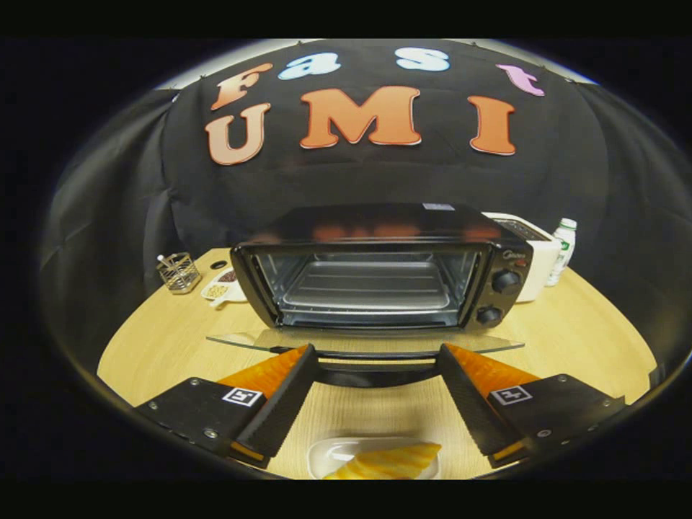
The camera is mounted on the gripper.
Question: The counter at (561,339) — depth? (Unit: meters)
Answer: The depth is 0.276 meters.

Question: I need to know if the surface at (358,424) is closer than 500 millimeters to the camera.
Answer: yes

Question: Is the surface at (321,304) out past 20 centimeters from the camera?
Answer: yes

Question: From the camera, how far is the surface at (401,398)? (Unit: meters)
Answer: Roughly 0.250 meters.

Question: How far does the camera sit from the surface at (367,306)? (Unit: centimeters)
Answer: About 35.6 centimeters.

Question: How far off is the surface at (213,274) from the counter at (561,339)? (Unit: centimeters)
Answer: About 90.1 centimeters.

